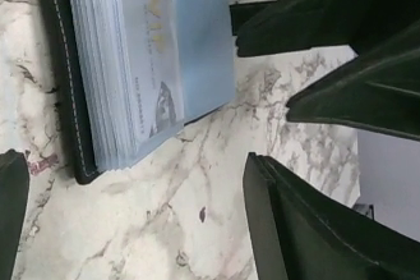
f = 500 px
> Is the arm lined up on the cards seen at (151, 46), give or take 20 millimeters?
No.
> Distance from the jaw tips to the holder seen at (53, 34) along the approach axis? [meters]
0.067 meters along the approach axis.
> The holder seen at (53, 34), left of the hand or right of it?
From what I can see, left.
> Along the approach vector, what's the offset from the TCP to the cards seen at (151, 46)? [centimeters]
About 8.5 centimeters, forward only.
